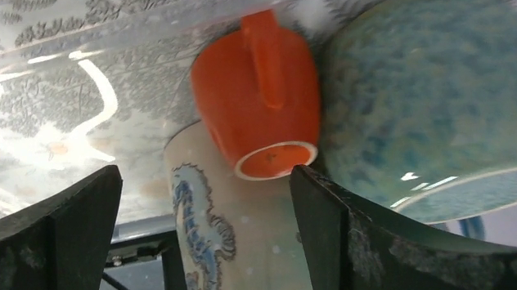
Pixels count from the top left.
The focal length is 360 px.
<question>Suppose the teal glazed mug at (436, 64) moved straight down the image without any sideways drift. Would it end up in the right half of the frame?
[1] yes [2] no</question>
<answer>[1] yes</answer>
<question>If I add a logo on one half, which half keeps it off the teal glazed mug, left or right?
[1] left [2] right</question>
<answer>[1] left</answer>
